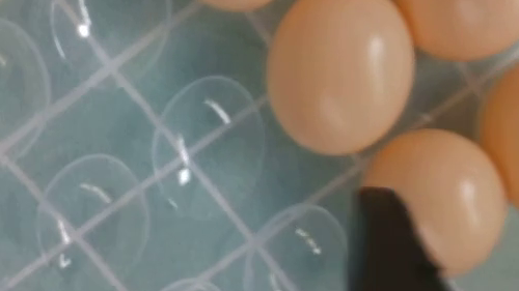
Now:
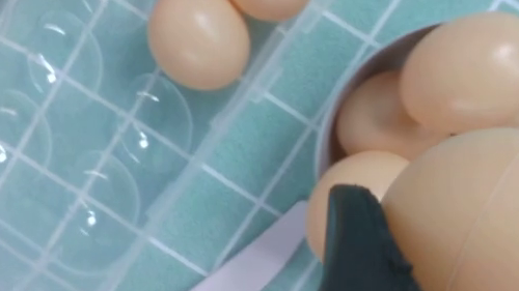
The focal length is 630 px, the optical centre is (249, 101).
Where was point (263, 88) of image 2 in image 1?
hidden
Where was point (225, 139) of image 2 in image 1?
out of view
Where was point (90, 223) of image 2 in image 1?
out of view
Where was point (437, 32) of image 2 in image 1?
out of view
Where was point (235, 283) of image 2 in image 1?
out of view
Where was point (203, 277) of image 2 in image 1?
out of view
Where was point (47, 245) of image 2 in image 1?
out of view
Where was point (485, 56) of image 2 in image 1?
out of view
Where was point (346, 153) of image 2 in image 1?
out of view
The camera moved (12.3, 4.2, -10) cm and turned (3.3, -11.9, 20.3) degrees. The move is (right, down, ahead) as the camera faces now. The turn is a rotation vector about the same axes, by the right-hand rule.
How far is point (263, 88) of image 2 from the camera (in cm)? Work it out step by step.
Match in image 1: hidden, so can't triangulate
Depth ≈ 30.2 cm
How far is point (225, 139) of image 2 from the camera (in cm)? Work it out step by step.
Match in image 1: out of view, so can't triangulate
Depth ≈ 30.7 cm
